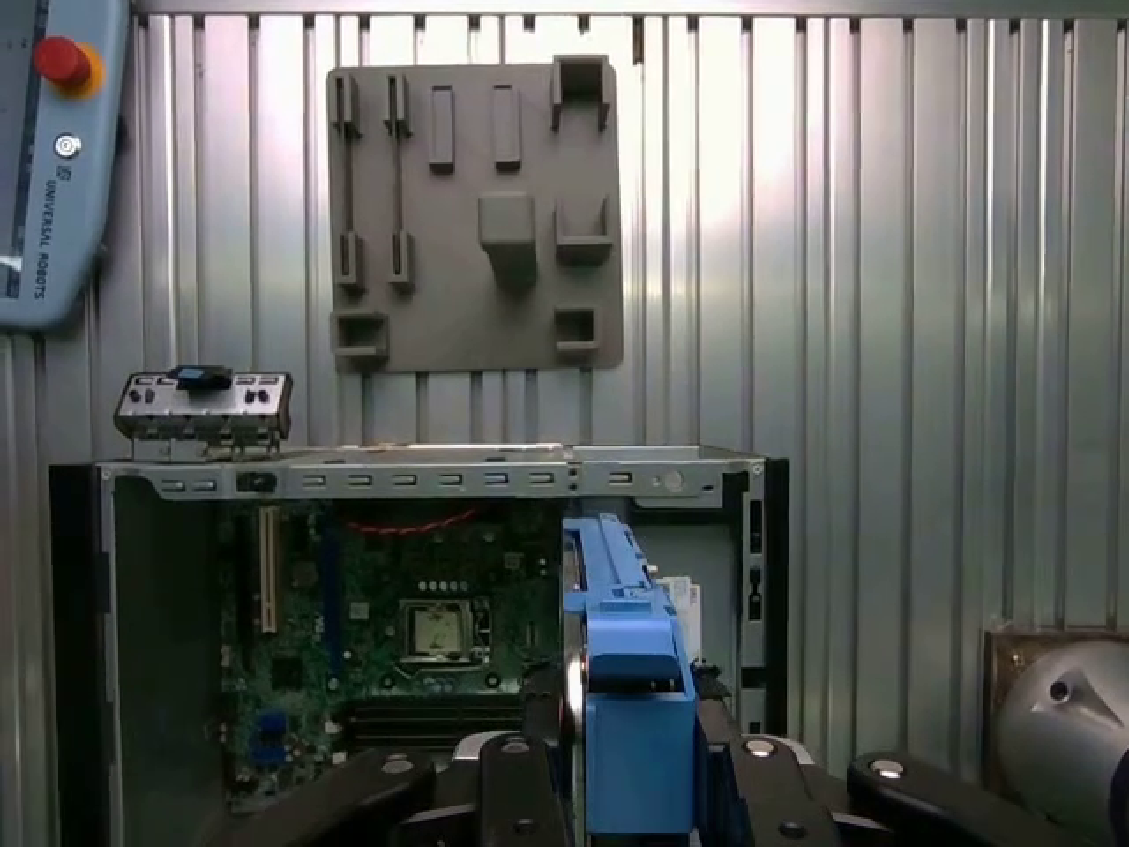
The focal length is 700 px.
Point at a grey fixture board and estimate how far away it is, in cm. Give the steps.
Location: (477, 172)
Endpoints: (470, 67), (479, 370)
Apparent span = √((479 - 470)² + (370 - 67)²) = 303 px
Physical span ≈ 21.6 cm
Depth = focal length × physical span / apparent span = 700 × 21.6 / 303 = 49.9 cm
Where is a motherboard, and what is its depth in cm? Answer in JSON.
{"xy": [385, 625], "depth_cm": 49.4}
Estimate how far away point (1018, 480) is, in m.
0.521
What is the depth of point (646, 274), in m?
0.511
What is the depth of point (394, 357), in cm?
50.1
